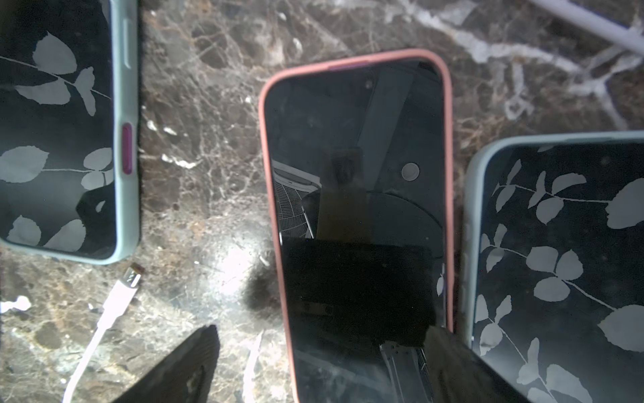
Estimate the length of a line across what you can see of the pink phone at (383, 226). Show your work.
Actual size ≈ 7.6 cm
Edges: (273, 236), (452, 221)
Size in pixels = √((452 - 273)² + (236 - 221)²) = 180 px
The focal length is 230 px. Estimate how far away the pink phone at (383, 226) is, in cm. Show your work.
Distance from the camera = focal length · actual size / size in pixels = 230 · 7.6 / 180 = 9.7 cm
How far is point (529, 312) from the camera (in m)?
0.093
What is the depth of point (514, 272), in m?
0.092
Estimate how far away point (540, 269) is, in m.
0.091
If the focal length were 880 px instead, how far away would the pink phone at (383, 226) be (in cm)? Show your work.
Distance from the camera = focal length · actual size / size in pixels = 880 · 7.6 / 180 = 37.2 cm
